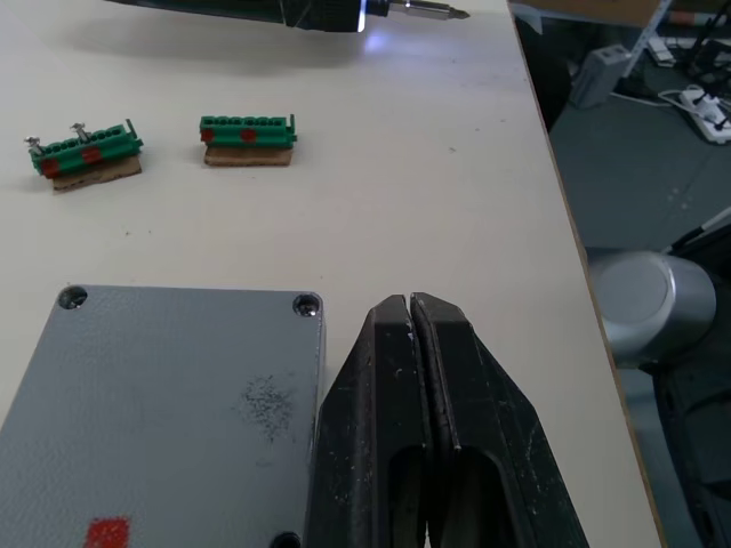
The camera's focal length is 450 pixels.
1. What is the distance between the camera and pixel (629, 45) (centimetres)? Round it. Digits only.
127
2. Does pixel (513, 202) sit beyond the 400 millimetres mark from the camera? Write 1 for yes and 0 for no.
0
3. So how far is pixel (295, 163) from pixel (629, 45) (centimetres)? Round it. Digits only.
143
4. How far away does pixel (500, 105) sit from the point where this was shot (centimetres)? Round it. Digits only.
28
